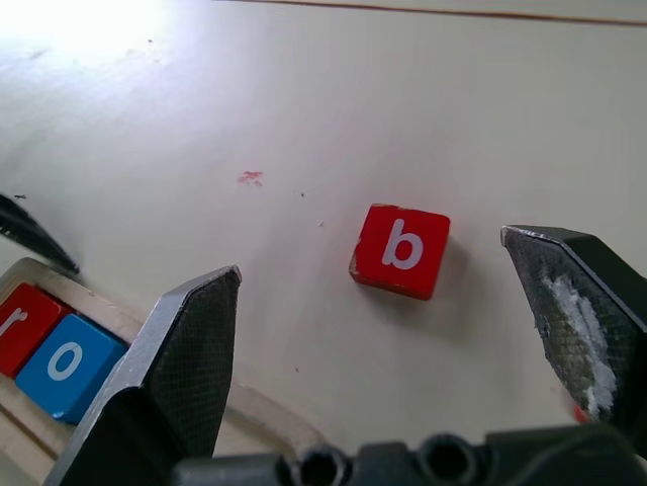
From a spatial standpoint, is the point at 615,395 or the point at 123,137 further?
the point at 123,137

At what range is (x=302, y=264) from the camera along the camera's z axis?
0.522 feet

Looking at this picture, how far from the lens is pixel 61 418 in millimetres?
130

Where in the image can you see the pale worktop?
(566, 111)

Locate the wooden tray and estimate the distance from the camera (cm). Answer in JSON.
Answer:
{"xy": [265, 413], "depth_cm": 12.8}

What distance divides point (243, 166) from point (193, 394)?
0.440 ft

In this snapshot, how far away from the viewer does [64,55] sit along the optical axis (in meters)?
0.28

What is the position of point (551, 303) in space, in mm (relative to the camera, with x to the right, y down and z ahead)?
(48, 12, 82)

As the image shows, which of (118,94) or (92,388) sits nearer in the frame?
(92,388)

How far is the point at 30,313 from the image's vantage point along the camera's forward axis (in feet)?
0.50

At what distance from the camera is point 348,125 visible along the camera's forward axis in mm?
188

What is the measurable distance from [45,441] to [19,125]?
0.20 meters

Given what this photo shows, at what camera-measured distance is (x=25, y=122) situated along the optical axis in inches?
9.70

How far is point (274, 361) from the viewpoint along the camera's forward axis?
142 millimetres

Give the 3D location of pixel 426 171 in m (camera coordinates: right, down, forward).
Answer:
(0.046, -0.030, 0.168)

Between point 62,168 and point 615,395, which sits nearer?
point 615,395

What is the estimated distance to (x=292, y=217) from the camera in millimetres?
171
